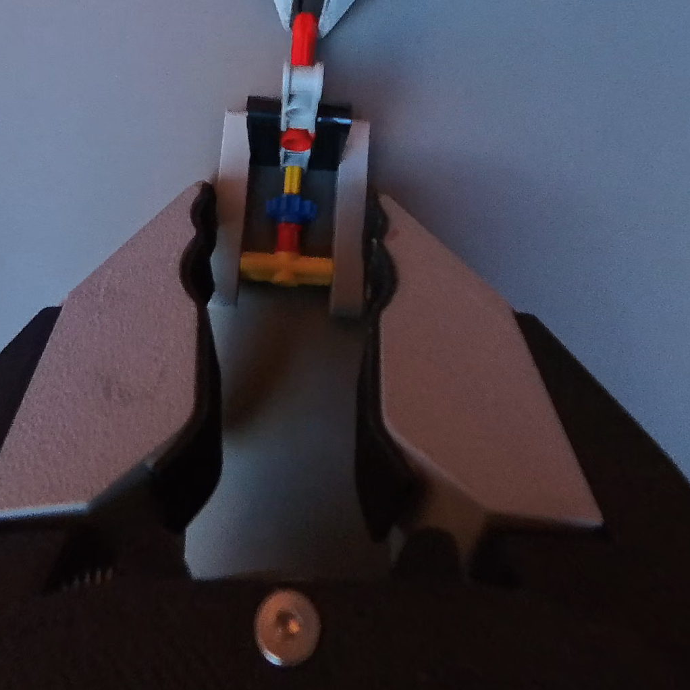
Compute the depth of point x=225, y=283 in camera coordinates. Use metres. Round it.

approx. 0.14 metres

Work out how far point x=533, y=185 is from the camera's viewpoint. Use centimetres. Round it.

approx. 16 centimetres

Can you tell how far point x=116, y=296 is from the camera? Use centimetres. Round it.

approx. 9 centimetres

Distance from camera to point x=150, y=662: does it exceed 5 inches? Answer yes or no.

no

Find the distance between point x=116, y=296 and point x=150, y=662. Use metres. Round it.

approx. 0.06 metres

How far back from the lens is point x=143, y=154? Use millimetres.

approx. 143 millimetres

